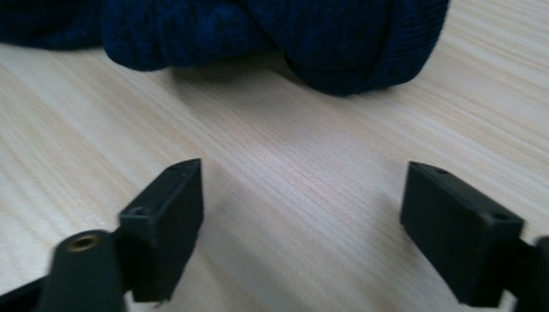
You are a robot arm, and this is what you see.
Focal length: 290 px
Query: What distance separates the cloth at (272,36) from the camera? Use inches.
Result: About 4 in.
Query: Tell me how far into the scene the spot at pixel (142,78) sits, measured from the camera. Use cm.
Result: About 14 cm.
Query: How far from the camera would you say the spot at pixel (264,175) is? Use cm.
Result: About 12 cm.
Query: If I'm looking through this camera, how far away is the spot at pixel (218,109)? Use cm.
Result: About 13 cm.
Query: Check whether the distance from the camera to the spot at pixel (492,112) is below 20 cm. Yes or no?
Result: Yes.
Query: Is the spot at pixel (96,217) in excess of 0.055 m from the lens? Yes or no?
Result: Yes.
